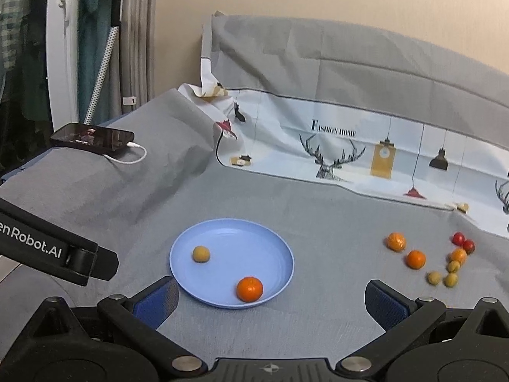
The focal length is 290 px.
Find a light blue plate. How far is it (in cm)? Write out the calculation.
Position in the image: (243, 249)
Edge pixels: (169, 257), (294, 269)
Apparent size = √((294 − 169)² + (269 − 257)²) = 126 px
Physical size ≈ 19.8 cm
Distance = focal length × physical size ÷ apparent size = 290 × 19.8 ÷ 126 = 45.6 cm
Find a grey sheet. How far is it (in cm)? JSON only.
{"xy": [135, 210], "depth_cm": 46.6}
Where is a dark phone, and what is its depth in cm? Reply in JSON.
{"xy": [87, 137], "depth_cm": 41.8}
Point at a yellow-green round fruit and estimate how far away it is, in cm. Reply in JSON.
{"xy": [201, 254], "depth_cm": 44.4}
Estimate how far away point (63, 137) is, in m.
0.399
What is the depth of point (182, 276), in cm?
41.8
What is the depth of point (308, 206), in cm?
63.7
